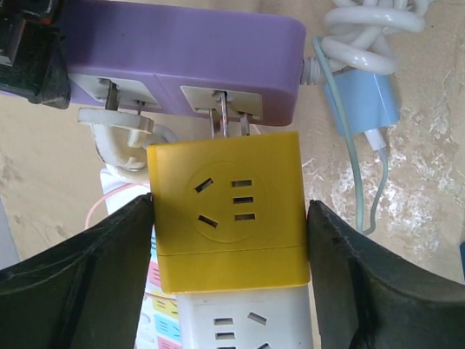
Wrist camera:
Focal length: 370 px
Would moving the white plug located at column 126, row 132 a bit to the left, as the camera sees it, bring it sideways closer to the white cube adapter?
No
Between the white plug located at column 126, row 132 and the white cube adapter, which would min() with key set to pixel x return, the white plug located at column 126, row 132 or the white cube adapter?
The white plug
